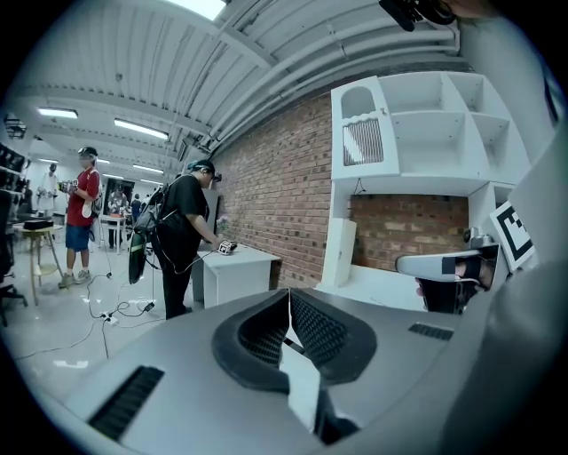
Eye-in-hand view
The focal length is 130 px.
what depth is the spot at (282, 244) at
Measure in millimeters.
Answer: 1186
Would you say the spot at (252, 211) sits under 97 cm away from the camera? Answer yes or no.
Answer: no
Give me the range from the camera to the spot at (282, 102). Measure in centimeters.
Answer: 134.5
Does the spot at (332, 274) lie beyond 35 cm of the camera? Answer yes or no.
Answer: yes
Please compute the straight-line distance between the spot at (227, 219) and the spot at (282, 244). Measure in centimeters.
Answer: 64.4
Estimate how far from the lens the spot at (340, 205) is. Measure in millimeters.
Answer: 677
